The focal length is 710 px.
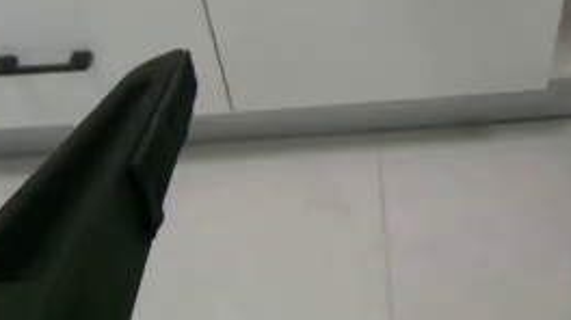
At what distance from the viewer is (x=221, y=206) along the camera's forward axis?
90.3 centimetres

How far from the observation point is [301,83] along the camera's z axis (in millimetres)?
820

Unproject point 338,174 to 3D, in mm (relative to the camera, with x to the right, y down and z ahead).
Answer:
(69, 18, 906)

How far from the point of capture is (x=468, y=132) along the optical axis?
915 millimetres

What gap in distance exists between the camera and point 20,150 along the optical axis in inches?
39.42

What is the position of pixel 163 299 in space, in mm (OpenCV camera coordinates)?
(-131, 154, 838)

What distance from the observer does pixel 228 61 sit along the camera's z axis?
2.639 feet

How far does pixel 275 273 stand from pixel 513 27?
15.21 inches

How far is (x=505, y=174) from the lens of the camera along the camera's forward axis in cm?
86.8

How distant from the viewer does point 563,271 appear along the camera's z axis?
0.78 meters

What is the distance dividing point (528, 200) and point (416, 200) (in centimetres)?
13.9

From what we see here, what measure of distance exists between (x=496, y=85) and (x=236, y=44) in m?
0.30

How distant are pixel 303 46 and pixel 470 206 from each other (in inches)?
11.09

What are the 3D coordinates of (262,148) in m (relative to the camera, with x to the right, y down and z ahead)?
(-0.026, -0.016, 0.949)

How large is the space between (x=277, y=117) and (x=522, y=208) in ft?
1.08

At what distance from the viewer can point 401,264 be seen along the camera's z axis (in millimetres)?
816

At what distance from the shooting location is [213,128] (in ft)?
3.11

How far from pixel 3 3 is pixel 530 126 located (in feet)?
2.08
